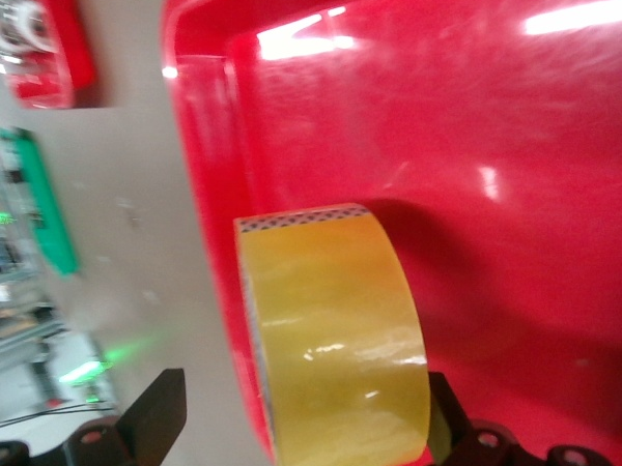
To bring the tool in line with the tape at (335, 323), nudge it right.
